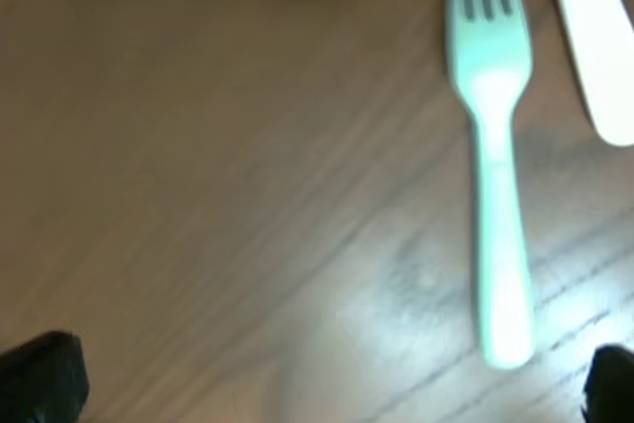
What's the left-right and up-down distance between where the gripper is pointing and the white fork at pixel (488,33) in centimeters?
right by 5.2 centimetres, up by 4.3 centimetres

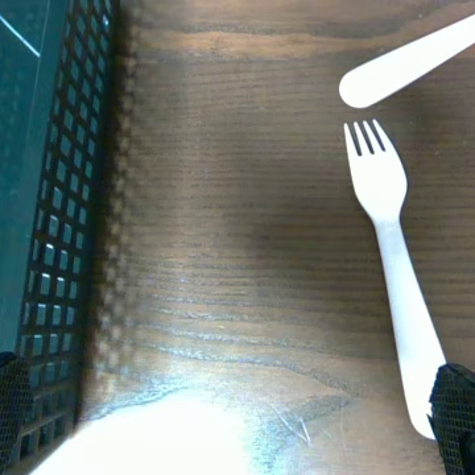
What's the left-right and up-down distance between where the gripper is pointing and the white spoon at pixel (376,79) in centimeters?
right by 8.0 centimetres, up by 5.2 centimetres

